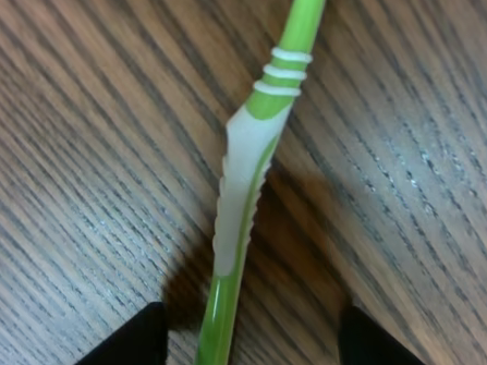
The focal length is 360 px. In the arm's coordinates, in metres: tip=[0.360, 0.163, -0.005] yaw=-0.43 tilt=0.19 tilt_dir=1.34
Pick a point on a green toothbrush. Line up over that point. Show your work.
Green toothbrush: at (256, 123)
Where the gripper would land: (253, 313)
Offset right in the picture ≈ 0.000 m
Offset up in the picture ≈ 0.052 m
Picture right, in the arm's axes = (cos(yaw), sin(yaw)) = (cos(-0.43), sin(-0.43)) = (0.909, -0.417)
Picture up, in the arm's axes = (-sin(yaw), cos(yaw)) = (0.417, 0.909)
Move = offset right × picture right + offset up × picture up = 0.000 × (0.909, -0.417) + 0.052 × (0.417, 0.909) = (0.022, 0.047) m
Target = tip + move = (0.360, 0.163) + (0.022, 0.047) = (0.382, 0.210) m
Distance to move = √(0.022² + 0.047²) = 0.052 m
Lined up to begin with (within 0.02 m)? 0.052 ≥ 0.02, so no
